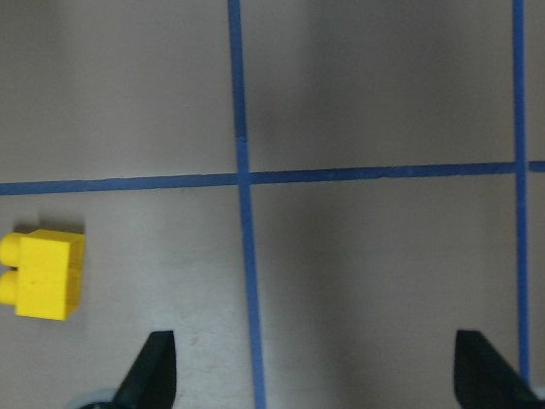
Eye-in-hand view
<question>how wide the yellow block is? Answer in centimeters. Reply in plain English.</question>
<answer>Probably around 6.0 cm.</answer>
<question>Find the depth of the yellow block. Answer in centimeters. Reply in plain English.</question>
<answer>Its depth is about 35.1 cm.</answer>
